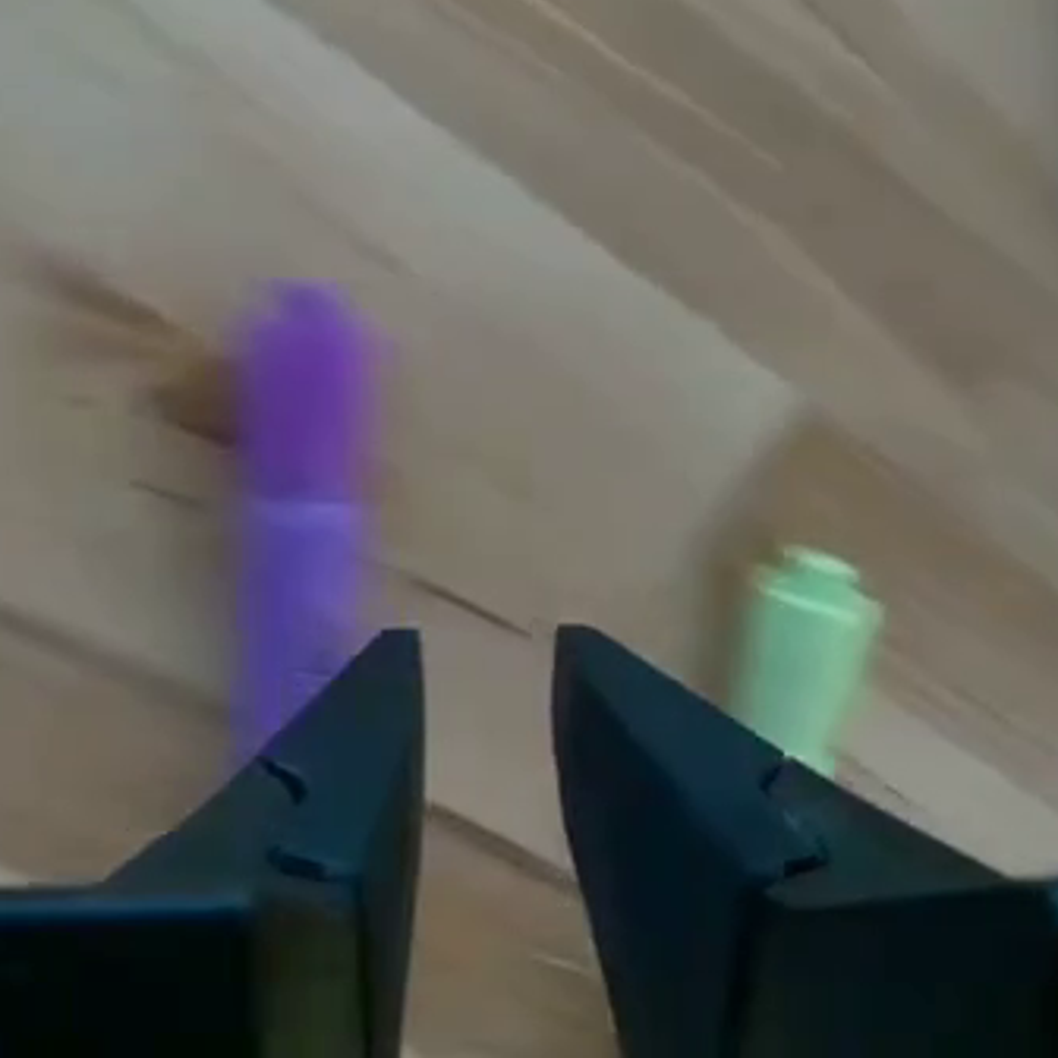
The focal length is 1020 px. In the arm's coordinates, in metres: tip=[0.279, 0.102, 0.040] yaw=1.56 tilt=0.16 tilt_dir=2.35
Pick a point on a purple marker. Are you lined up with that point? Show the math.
Purple marker: at (297, 508)
Going straight down, the gripper lands at: (429, 530)
Offset right in the image: about -0.021 m
Offset up in the image: about 0.008 m
Image right, in the arm's axes = (cos(yaw), sin(yaw)) = (cos(1.56), sin(1.56)) = (0.011, 1.000)
Image up, in the arm's axes = (-sin(yaw), cos(yaw)) = (-1.000, 0.011)
Move = offset right * image right + offset up * image up = -0.021 * (0.011, 1.000) + 0.008 * (-1.000, 0.011) = (-0.008, -0.021) m
New position = tip + move = (0.279, 0.102) + (-0.008, -0.021) = (0.271, 0.081) m
Length of the move = sqrt((-0.008)^2 + (-0.021)^2) = 0.022 m
Lined up (within 0.02 m)? 0.022 >= 0.02, so no
